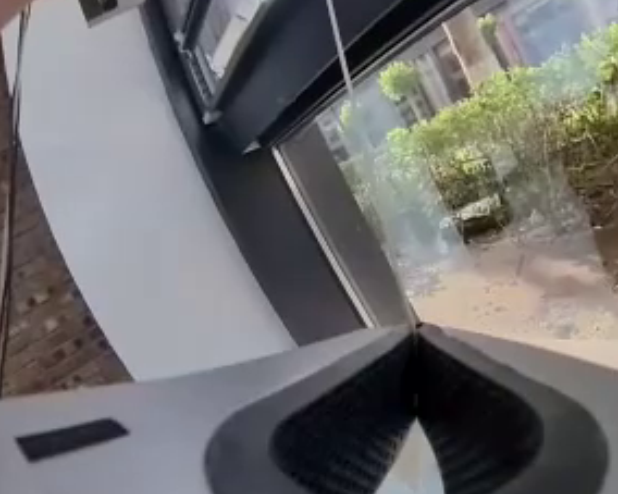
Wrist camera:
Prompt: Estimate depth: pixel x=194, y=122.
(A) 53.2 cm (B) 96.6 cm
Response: (A) 53.2 cm

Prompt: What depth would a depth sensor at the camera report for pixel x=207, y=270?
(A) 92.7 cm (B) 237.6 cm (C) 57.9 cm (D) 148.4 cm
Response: (C) 57.9 cm

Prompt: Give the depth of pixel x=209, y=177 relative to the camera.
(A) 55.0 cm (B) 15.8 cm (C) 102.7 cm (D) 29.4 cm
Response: (A) 55.0 cm

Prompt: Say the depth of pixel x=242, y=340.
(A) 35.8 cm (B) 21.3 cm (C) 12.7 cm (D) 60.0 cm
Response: (D) 60.0 cm

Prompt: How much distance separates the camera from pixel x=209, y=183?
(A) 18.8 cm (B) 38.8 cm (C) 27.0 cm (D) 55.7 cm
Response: (D) 55.7 cm

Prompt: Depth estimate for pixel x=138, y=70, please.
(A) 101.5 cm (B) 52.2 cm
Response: (B) 52.2 cm

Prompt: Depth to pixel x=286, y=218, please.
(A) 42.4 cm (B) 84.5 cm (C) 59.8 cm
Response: (C) 59.8 cm

